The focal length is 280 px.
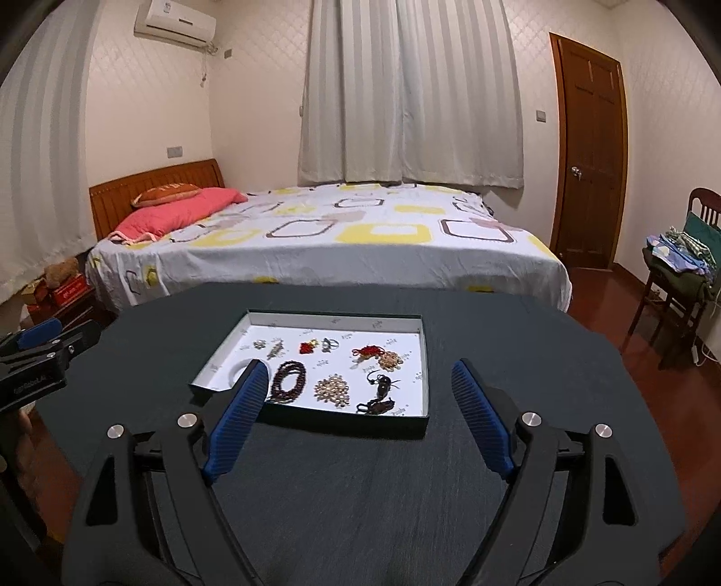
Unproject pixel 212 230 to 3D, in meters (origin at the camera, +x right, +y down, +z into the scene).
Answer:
(-0.630, -0.259, 1.047)

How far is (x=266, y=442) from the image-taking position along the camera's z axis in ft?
0.94

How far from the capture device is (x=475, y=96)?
4.823ft

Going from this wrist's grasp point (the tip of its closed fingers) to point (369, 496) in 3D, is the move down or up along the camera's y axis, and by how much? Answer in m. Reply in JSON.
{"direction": "down", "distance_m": 0.174}

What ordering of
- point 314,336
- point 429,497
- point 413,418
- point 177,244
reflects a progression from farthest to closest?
point 177,244 → point 314,336 → point 413,418 → point 429,497

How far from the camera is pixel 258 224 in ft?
3.46

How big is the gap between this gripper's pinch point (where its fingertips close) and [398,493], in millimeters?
201

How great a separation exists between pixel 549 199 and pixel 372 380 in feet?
7.19

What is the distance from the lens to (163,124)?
141.3 cm

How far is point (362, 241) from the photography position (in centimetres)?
71.8

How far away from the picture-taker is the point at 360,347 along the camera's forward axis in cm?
44.6

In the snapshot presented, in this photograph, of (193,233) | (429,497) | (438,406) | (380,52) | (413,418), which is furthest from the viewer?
(380,52)

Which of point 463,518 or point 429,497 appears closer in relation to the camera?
point 463,518

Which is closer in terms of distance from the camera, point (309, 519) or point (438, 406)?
point (309, 519)

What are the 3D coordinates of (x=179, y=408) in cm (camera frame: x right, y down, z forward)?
(-27.2, 17.6, 32.4)

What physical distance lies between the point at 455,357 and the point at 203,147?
2.54m

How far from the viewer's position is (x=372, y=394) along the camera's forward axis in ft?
1.17

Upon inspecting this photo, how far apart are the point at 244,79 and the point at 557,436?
2685 mm

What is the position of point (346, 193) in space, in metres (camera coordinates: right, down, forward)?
(-0.082, -0.578, 1.585)

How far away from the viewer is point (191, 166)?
177.5 centimetres

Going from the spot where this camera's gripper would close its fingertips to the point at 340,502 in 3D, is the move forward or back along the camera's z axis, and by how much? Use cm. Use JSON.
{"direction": "forward", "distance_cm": 9.1}

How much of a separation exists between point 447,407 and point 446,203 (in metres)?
1.13

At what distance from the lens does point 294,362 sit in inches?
16.29

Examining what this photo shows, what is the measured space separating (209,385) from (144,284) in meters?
0.83

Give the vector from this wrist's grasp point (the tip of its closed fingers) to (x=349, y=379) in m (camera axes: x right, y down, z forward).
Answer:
(-0.018, 0.091, 0.255)

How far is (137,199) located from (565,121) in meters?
3.05

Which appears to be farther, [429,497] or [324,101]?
[324,101]
